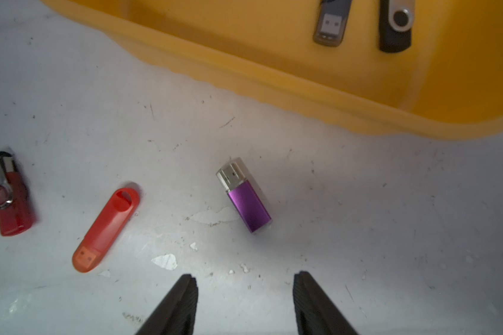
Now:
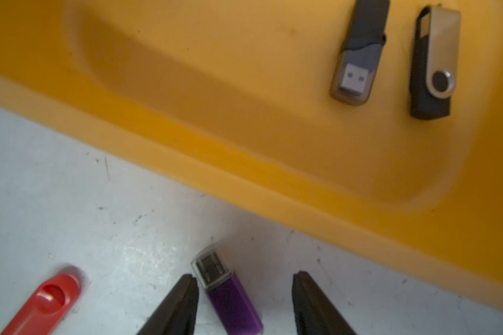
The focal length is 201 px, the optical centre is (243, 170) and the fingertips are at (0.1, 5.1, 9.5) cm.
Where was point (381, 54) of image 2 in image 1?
[351, 3]
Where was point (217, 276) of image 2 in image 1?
[236, 181]
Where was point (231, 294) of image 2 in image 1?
[246, 193]
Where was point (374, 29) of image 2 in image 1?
out of view
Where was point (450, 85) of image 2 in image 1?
[410, 19]
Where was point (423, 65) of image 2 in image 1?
[386, 7]
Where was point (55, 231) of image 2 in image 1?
[120, 159]
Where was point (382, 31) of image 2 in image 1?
out of view
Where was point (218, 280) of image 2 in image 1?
[236, 183]
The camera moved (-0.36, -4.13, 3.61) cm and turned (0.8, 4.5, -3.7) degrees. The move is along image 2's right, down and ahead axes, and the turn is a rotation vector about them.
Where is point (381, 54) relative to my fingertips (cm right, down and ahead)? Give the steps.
In image 1: (351, 3)
Lens distortion: small
With the camera's turn undone = (351, 3) rotated by (-0.8, -4.5, 3.7) degrees = (340, 21)
Disparity in x = 340 - 381 = -41 px
Pixels from centre = 340 - 243 = 97 px
Depth = (focal length * move right - pixels from centre * move ahead) / disparity = (201 * (-0.36) - 97 * 3.61) / (-41) = (-72.36 - 350.17) / (-41) = -422.53 / (-41) = 10.3 cm
Right of the camera: about 7.1 cm
Down from the camera: about -5.5 cm
Offset = (right, down, depth) - fingertips = (7.1, -5.5, 10.3) - (0.1, 5.1, 9.5) = (7.0, -10.6, 0.8) cm
Is that point where the fingertips would close? no
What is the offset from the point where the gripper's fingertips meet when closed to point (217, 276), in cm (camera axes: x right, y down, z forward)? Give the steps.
In image 1: (236, 181)
Lens distortion: small
With the camera's turn undone = (236, 181) rotated by (-0.8, -4.5, 3.7) degrees = (219, 183)
Disparity in y = 183 - 276 = -93 px
Pixels from centre = 183 - 170 = 13 px
Depth = (focal length * move down - pixels from centre * move ahead) / disparity = (201 * (-4.13) - 13 * 3.61) / (-93) = (-830.13 - 46.93) / (-93) = -877.06 / (-93) = 9.4 cm
Right of the camera: about -1.2 cm
Down from the camera: about 4.6 cm
Offset = (right, down, depth) - fingertips = (-1.2, 4.6, 9.4) - (0.1, 5.1, 9.5) = (-1.3, -0.5, -0.1) cm
Is that point where the fingertips would close? yes
